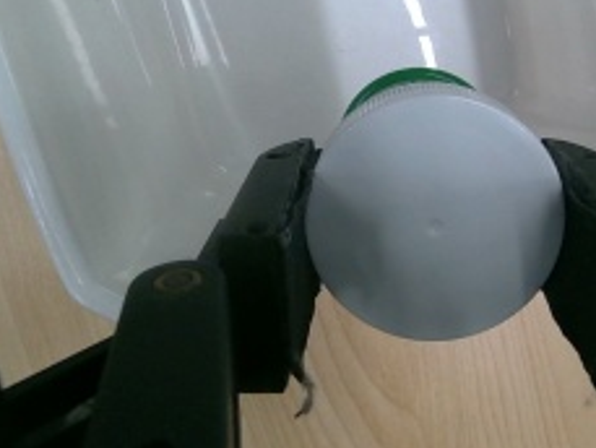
the small white-capped bottle width: 4.0cm
the small white-capped bottle depth (from camera): 8.7cm
